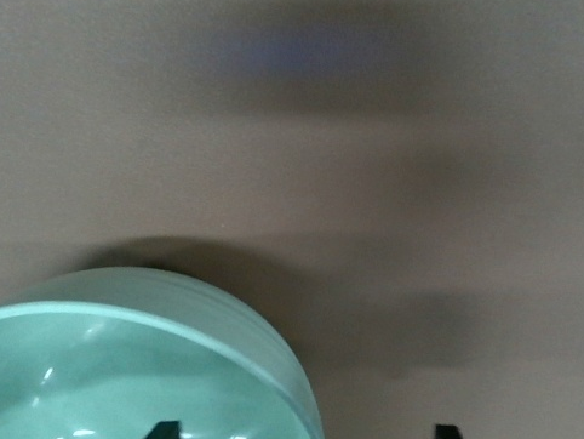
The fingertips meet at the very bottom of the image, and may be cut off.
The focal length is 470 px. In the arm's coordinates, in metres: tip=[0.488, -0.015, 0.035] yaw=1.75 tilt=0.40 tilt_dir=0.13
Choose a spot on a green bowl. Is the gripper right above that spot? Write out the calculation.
Green bowl: at (68, 371)
Spot straight below the gripper: (317, 356)
Gap right in the image ~ -0.099 m
Gap up in the image ~ 0.006 m, after correcting for the viewing angle (in raw pixels, the point is below the landing spot)
Image right, in the arm's axes = (cos(yaw), sin(yaw)) = (cos(1.75), sin(1.75)) = (-0.178, 0.984)
Image up, in the arm's axes = (-sin(yaw), cos(yaw)) = (-0.984, -0.178)
Move = gap right * image right + gap up * image up = -0.099 * (-0.178, 0.984) + 0.006 * (-0.984, -0.178) = (0.012, -0.098) m
Goal = tip + move = (0.488, -0.015) + (0.012, -0.098) = (0.500, -0.113) m
Length of the move = sqrt(0.012**2 + (-0.098)**2) = 0.099 m
Lined up (within 0.02 m)? 0.099 >= 0.02, so no
